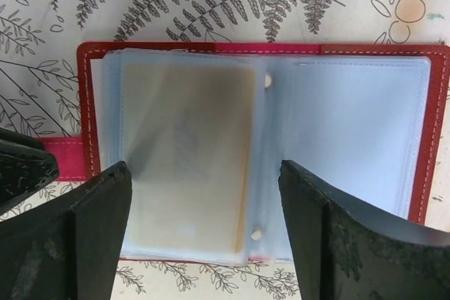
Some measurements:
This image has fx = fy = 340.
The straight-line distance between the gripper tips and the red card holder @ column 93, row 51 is 69 mm.
